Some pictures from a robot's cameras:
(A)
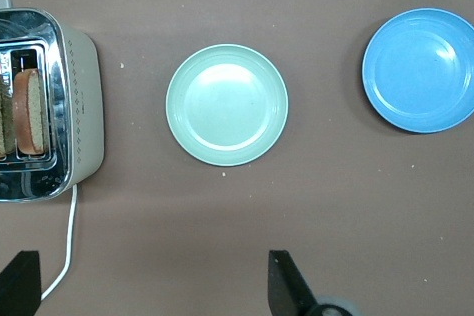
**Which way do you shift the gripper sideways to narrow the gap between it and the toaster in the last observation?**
left

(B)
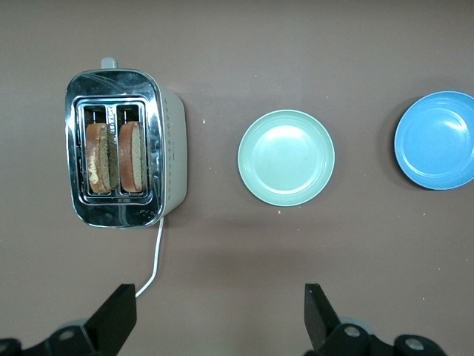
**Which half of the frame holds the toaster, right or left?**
left

